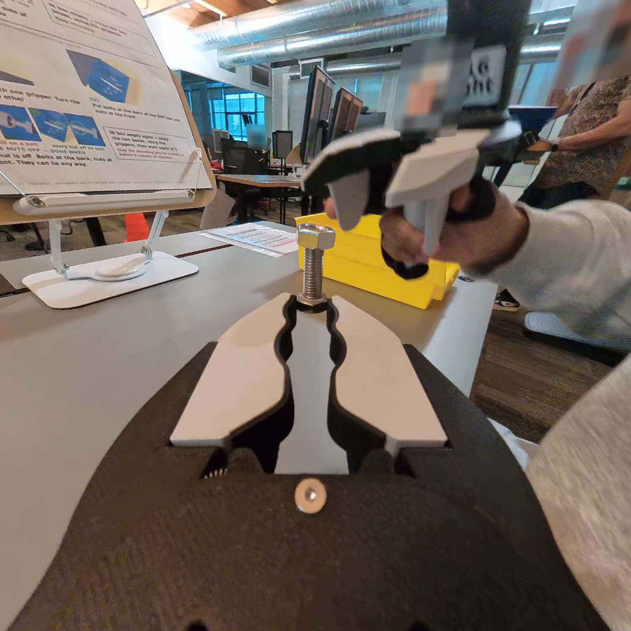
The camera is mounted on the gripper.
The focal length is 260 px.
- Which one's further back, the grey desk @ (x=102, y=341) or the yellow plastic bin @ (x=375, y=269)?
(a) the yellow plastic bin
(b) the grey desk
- (a) the yellow plastic bin
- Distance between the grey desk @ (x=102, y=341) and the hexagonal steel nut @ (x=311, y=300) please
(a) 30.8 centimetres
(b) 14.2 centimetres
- (a) 30.8 centimetres
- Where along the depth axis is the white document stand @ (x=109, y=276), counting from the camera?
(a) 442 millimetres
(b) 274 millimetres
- (a) 442 millimetres
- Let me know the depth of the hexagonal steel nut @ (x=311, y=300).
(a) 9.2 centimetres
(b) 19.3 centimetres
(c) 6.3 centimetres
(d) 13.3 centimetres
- (d) 13.3 centimetres
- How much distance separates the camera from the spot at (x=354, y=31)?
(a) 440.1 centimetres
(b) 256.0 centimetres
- (a) 440.1 centimetres
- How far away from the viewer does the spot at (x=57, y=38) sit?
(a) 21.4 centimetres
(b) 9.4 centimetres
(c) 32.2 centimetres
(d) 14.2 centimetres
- (c) 32.2 centimetres
